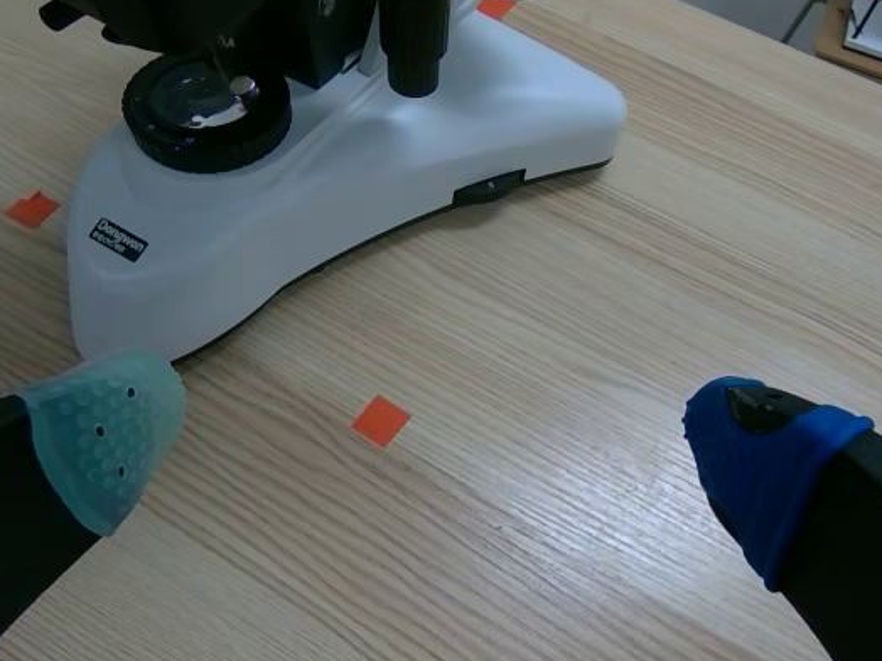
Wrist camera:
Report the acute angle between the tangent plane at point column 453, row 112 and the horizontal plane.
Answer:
approximately 15°
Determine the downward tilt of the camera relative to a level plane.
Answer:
approximately 58°
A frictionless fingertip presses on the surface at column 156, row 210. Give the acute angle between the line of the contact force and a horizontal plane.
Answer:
approximately 67°
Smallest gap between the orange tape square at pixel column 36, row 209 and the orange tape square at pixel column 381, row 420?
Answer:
approximately 19.6 centimeters
